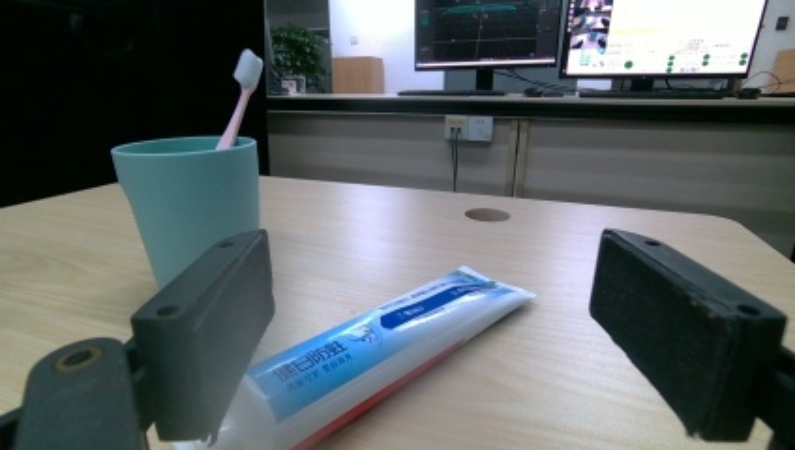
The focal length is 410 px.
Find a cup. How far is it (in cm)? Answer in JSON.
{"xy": [188, 182], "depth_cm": 23.6}
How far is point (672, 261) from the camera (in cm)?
7.6
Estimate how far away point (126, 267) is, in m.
0.33
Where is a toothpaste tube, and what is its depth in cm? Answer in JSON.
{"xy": [319, 383], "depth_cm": 15.3}
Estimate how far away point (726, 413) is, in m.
0.06
